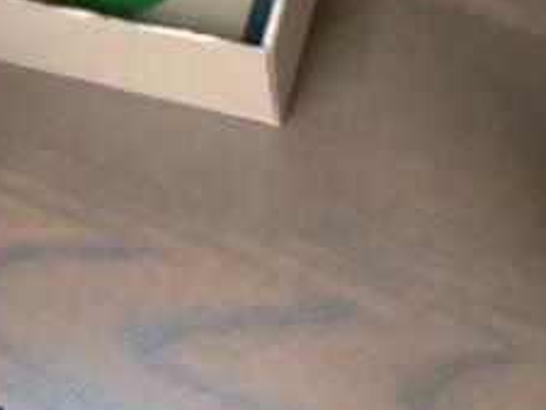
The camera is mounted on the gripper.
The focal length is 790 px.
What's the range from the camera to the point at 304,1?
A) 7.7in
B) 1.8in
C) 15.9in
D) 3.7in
C
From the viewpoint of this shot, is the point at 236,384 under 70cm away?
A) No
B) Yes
B
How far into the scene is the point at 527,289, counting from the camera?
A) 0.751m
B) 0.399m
B
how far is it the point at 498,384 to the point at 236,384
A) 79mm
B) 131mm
B
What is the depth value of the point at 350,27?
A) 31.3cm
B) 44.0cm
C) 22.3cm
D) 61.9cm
B
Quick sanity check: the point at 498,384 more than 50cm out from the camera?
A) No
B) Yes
A
